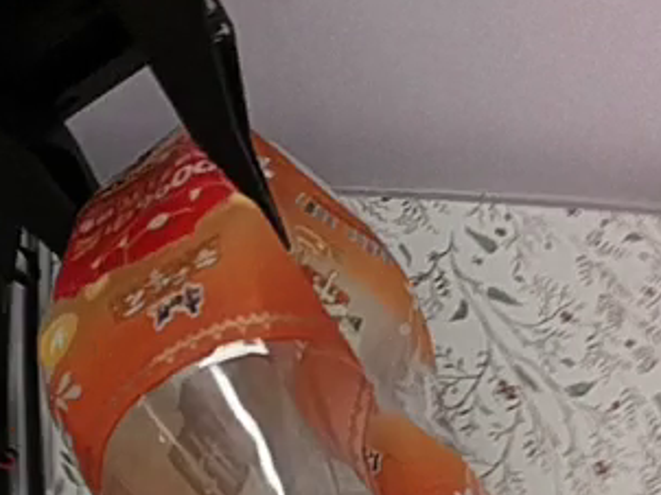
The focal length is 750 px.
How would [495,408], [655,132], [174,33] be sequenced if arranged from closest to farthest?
[174,33]
[495,408]
[655,132]

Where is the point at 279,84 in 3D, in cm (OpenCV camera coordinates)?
(-4.0, -13.2, 59.2)

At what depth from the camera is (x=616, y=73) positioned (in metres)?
0.652

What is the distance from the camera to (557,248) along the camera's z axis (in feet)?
2.312

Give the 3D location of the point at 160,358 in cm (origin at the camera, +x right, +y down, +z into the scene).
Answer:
(-2.7, 1.7, 11.6)

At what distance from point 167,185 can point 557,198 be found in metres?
0.674

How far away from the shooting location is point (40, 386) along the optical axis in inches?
16.23

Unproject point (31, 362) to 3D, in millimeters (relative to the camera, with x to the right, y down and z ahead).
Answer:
(-180, 66, 421)

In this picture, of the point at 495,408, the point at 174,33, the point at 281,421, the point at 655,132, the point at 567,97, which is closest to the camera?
the point at 281,421

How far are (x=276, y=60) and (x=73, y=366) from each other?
47.5 cm

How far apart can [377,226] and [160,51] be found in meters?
0.470

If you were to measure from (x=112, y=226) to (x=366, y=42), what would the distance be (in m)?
0.457

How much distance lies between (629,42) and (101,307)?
61.5 cm

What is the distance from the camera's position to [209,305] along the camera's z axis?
123 mm

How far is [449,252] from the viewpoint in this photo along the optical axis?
0.636 metres

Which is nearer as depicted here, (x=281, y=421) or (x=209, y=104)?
(x=281, y=421)

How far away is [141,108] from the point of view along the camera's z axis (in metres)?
0.542

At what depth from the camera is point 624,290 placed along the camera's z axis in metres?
0.706

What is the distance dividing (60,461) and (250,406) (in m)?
0.323

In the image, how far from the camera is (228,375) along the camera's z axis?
0.363 feet

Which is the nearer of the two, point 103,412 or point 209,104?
point 103,412

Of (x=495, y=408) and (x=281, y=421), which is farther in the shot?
(x=495, y=408)

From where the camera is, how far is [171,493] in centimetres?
10.9
